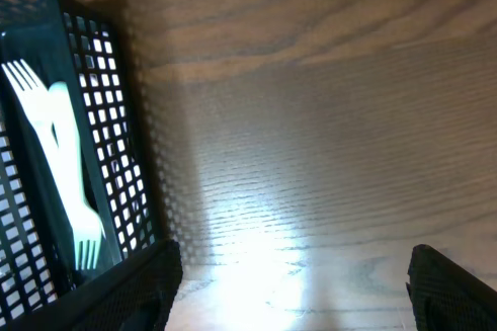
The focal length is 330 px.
As far as I can tell, the black basket @ [33, 26] is 26.4cm from the camera.
Seen from the wrist camera, the black basket @ [33, 26] is offset from the fingertips by 21.2cm left.
Lining my fingers up with the fork @ [47, 106] takes a sideways move of 20.7cm left.
As shown by the wrist cam, the gripper reaches the black basket @ [33, 26] in aim by moving up.
In the gripper's forward direction, the gap from the tips to the fork @ [47, 106] measures 18.9cm.
